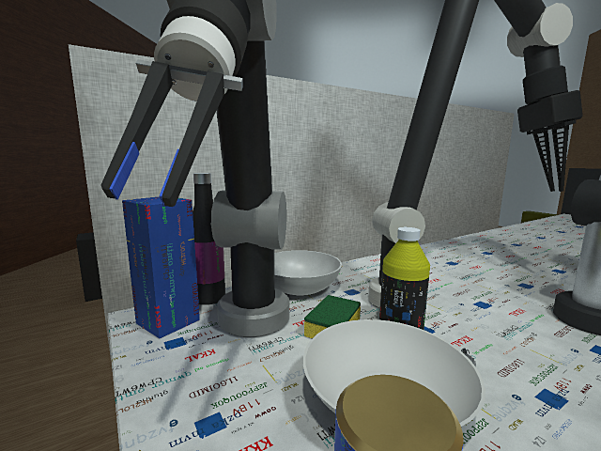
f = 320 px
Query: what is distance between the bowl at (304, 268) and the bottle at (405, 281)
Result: The direct distance between the bowl at (304, 268) and the bottle at (405, 281) works out to 29.8 cm.
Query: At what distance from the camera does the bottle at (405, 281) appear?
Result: Judging by eye, the bottle at (405, 281) is 43.8 cm from the camera.
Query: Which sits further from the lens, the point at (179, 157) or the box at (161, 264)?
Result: In terms of distance to the camera, between the box at (161, 264) and the point at (179, 157) the larger belongs to the box at (161, 264).
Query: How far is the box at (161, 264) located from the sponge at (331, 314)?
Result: A string stretched from the box at (161, 264) to the sponge at (331, 314) would measure 25.5 cm.
